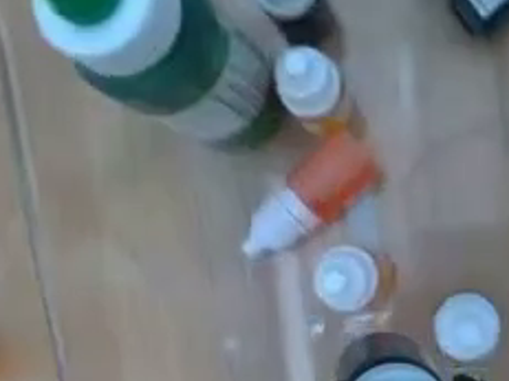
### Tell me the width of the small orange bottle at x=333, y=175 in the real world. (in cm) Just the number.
1.7

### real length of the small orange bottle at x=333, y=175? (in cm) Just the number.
4.8

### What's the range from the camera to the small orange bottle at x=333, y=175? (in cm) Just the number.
21.3

